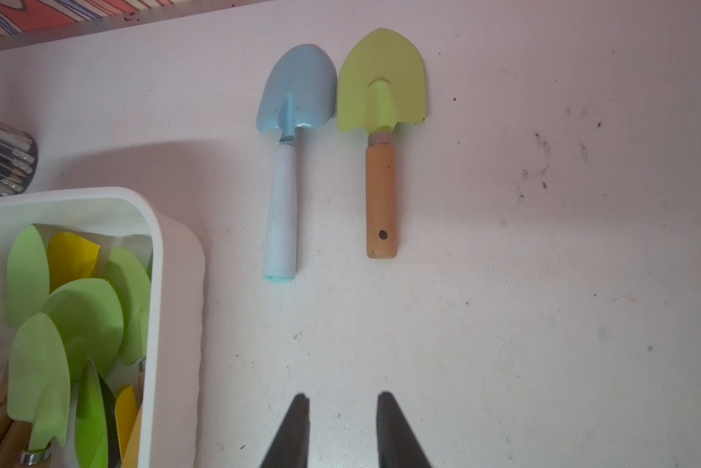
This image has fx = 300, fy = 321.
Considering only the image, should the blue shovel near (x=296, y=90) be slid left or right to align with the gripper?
right
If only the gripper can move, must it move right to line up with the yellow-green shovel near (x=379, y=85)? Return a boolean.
True
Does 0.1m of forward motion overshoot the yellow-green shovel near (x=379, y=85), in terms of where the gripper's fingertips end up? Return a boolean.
False
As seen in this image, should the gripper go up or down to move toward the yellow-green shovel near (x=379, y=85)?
up
